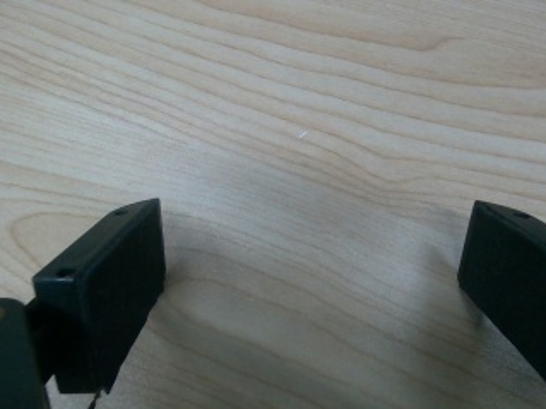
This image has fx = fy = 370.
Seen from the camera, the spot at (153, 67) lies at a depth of 13.9 centimetres.
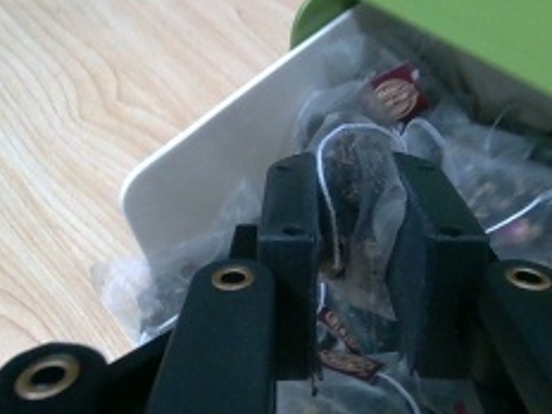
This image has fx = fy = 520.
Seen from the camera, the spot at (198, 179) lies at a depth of 15.8 centimetres.
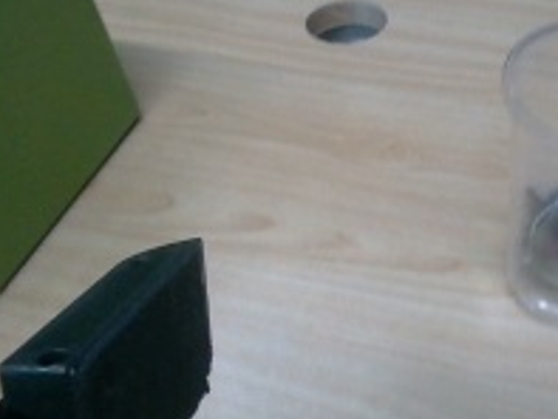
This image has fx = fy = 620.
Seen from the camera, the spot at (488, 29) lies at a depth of 35.4 centimetres.
